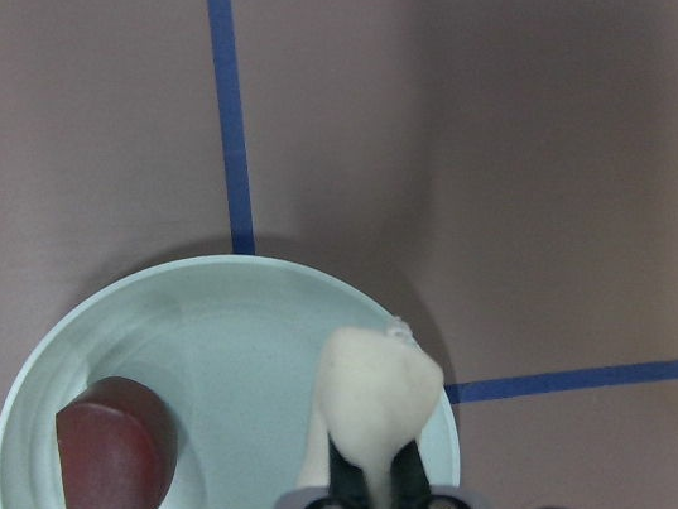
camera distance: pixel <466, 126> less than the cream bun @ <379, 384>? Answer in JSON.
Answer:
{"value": false}
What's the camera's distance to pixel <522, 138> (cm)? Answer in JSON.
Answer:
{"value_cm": 27.1}
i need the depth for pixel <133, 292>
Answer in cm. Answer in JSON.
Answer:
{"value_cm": 24.6}
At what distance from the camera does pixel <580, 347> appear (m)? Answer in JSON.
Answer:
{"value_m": 0.288}
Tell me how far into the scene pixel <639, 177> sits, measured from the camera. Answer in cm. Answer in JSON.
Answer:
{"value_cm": 27.9}
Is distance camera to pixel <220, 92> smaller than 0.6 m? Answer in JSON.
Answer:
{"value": true}
